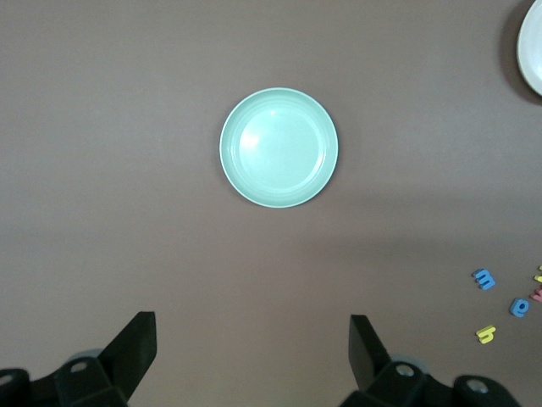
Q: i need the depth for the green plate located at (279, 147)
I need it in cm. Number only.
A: 57.3
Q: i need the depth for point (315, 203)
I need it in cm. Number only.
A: 59.1
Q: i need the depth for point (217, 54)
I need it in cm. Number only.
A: 55.6
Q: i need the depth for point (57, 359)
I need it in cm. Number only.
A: 64.1
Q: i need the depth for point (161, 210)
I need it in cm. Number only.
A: 59.6
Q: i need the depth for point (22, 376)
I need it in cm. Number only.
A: 10.9
